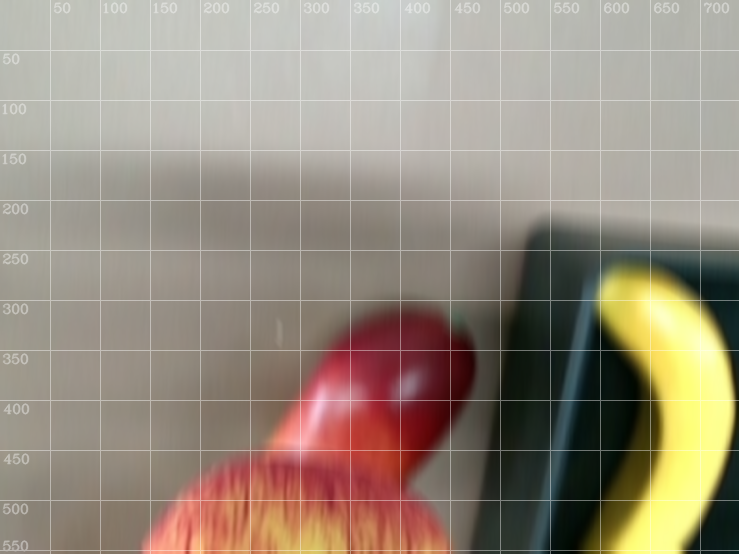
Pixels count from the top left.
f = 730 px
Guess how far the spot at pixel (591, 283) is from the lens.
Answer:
around 24.5 cm
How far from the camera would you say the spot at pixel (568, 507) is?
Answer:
around 37.9 cm
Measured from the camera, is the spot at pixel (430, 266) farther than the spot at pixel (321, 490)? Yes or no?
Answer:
yes
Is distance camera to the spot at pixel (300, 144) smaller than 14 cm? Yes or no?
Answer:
no
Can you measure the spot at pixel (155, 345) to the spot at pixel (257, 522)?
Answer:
around 24.1 cm
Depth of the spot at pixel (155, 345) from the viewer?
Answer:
around 33.5 cm
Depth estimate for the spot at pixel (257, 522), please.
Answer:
around 10.9 cm
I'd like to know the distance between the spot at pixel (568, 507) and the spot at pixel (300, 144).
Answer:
around 23.1 cm
